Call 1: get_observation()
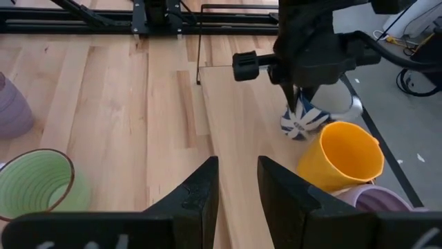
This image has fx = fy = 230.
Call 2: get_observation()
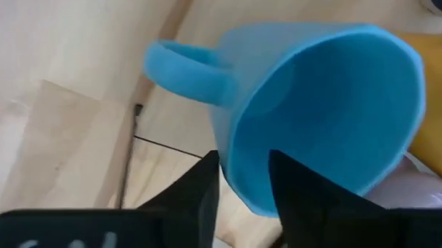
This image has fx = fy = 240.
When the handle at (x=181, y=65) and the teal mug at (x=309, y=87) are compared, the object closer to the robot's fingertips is the handle.
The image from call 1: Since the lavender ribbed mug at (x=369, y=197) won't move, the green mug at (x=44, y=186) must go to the right in the image to meet it.
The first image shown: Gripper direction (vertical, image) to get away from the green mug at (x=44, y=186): up.
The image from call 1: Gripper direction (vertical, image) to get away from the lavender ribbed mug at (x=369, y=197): up.
